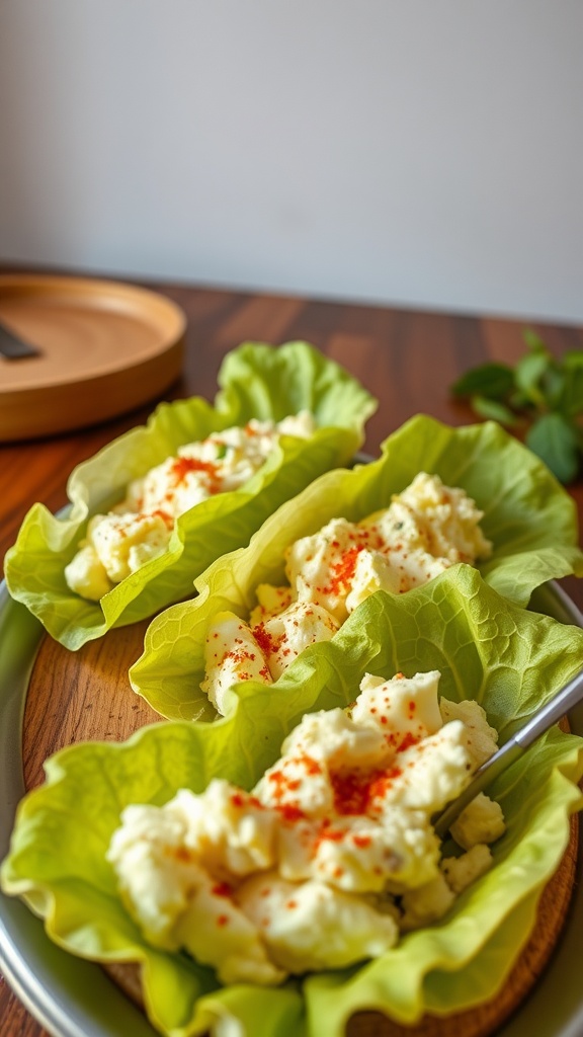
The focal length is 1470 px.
Estimate the distance from the camera to the green herb leaf at pixel (555, 445). Roughly is fine. approximately 661 millimeters
Which is at a greater distance from the camera, the spot at pixel (318, 36) or the spot at pixel (43, 420)? the spot at pixel (318, 36)
Give the 3D distance separating the green herb leaf at pixel (555, 445) and the spot at pixel (514, 658). Roughly is fine. approximately 223 millimeters
Could you work out the distance between the spot at pixel (43, 420) and the spot at pixel (550, 2)? Roughly is fine. approximately 401 millimeters
